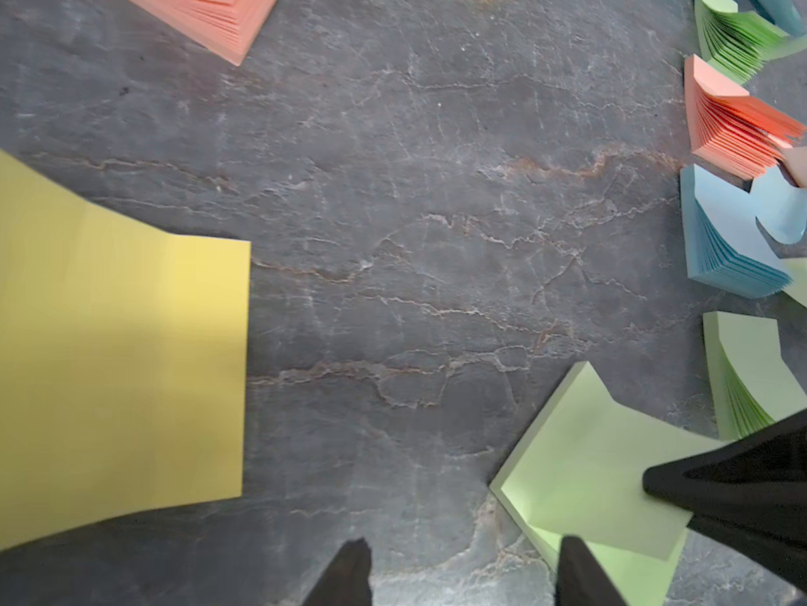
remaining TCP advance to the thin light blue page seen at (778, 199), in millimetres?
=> 322mm
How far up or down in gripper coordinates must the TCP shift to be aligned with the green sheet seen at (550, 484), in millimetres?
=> 57mm down
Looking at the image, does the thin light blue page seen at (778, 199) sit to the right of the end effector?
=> yep
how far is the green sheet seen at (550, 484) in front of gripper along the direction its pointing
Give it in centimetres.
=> 7.4cm
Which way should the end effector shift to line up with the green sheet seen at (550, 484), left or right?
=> right
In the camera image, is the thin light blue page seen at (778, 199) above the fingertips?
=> yep
